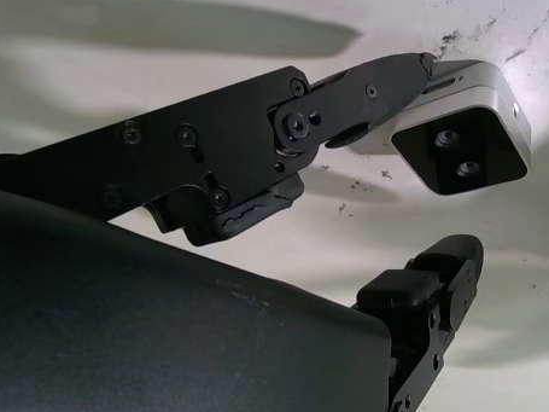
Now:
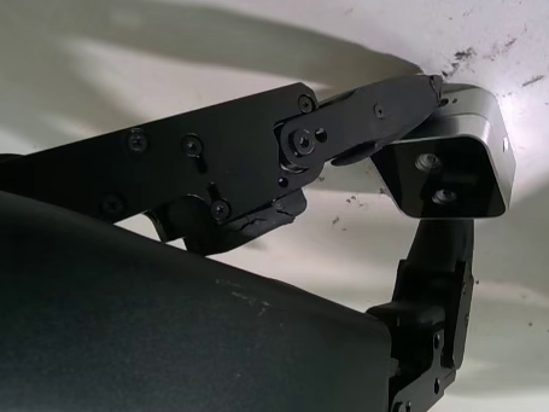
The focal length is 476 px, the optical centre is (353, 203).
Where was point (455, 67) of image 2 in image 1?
[443, 50]
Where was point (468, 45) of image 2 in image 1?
[454, 28]
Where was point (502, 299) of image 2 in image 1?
[505, 265]
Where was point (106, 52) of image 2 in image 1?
[112, 70]
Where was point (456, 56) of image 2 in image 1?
[443, 39]
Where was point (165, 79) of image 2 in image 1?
[171, 89]
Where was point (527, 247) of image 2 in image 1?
[524, 211]
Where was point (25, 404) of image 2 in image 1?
on the gripper
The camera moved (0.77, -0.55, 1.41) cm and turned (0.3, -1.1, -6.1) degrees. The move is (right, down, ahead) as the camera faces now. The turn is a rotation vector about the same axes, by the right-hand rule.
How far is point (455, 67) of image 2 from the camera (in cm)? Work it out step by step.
In image 1: (443, 50)
Lens distortion: small
Corrected for the turn = (443, 50) rotated by (-0.3, 1.1, 6.1) degrees = (468, 63)
Disparity in x = 468 - 455 = 13 px
Pixels from centre = 468 - 353 = 115 px
Depth = (focal length × move right - pixels from centre × move ahead) / disparity = (476 × 0.77 - 115 × 1.41) / 13 = (366.52 - 162.15) / 13 = 204.37 / 13 = 15.7 cm
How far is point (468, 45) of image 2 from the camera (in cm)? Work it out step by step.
In image 1: (454, 28)
Lens distortion: small
Corrected for the turn = (454, 28) rotated by (-0.3, 1.1, 6.1) degrees = (481, 42)
Disparity in x = 481 - 468 = 13 px
Pixels from centre = 481 - 353 = 128 px
Depth = (focal length × move right - pixels from centre × move ahead) / disparity = (476 × 0.77 - 128 × 1.41) / 13 = (366.52 - 180.48) / 13 = 186.04 / 13 = 14.3 cm
